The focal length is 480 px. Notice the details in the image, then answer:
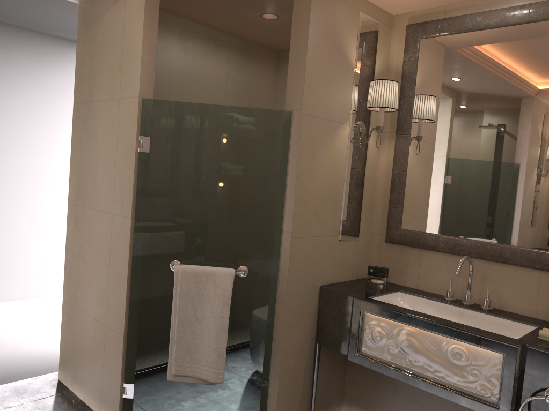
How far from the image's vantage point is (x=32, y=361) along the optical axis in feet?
11.0

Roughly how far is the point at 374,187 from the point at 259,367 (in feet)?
9.36

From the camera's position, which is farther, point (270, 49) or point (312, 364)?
point (270, 49)

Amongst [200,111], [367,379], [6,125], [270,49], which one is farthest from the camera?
[200,111]

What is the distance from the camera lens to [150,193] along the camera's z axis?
225 inches

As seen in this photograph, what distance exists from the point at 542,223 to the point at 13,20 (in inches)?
178

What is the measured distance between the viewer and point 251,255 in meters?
5.63

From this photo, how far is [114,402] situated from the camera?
260 centimetres

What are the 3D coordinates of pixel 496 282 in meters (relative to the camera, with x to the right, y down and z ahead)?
(1.16, 0.40, 2.50)

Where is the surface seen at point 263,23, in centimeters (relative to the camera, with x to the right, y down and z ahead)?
(-7, -127, 332)

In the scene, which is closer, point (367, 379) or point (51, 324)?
point (367, 379)

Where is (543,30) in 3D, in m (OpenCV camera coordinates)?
(1.32, -0.86, 2.34)

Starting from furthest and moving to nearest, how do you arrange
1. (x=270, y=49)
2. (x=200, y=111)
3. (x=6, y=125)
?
(x=200, y=111), (x=6, y=125), (x=270, y=49)

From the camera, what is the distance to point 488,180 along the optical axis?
251 centimetres

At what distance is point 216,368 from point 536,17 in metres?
2.37

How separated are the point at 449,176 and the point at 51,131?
154 inches

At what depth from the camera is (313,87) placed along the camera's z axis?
8.10 feet

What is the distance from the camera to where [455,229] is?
263cm

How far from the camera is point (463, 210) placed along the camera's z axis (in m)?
2.60

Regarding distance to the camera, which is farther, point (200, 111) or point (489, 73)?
point (200, 111)

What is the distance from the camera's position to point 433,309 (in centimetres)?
259

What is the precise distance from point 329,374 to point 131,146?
68.9 inches

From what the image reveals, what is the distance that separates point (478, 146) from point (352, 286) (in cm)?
103
